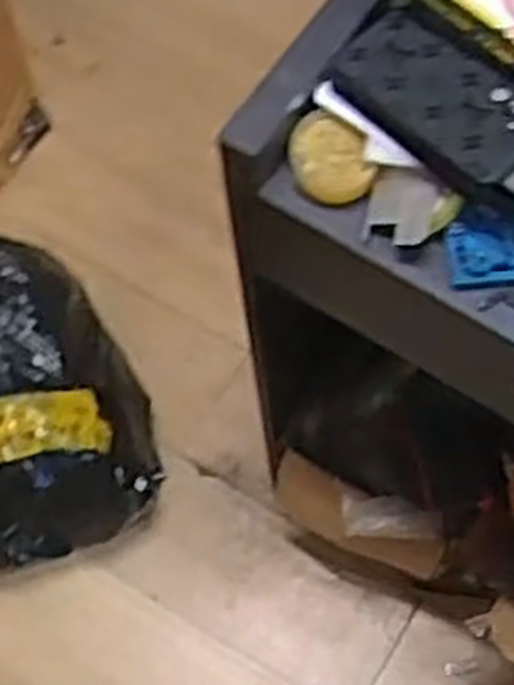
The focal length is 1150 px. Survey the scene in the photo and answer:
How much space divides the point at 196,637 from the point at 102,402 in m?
0.33

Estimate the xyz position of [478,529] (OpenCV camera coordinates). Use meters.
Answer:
(0.256, 0.216, 1.310)

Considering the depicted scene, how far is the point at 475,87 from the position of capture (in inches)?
32.45

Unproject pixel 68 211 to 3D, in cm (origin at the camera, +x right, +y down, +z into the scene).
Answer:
(-28.5, -19.9, 180.8)

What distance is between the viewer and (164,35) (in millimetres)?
1945

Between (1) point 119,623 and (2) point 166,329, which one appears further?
(2) point 166,329

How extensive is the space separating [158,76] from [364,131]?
112.8cm

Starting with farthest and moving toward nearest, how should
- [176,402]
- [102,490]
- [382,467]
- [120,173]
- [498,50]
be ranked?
1. [120,173]
2. [176,402]
3. [102,490]
4. [382,467]
5. [498,50]

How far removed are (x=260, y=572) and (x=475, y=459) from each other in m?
0.39

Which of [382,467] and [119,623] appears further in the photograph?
[119,623]

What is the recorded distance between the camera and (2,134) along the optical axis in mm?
1744

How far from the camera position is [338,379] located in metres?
1.39

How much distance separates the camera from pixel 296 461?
1397 millimetres

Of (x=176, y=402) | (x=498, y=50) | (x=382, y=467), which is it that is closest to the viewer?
(x=498, y=50)

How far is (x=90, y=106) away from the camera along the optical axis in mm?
1890

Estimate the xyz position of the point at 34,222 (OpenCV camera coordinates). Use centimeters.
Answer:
(-33.4, -18.0, 178.6)

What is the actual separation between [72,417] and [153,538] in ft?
0.75

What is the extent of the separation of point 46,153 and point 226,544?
2.249 ft

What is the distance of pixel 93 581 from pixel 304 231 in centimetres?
78.7

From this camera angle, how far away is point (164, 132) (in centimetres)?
190.9

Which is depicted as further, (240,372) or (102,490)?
(240,372)

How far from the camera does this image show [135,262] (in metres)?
1.78

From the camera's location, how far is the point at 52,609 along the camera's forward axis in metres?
1.52
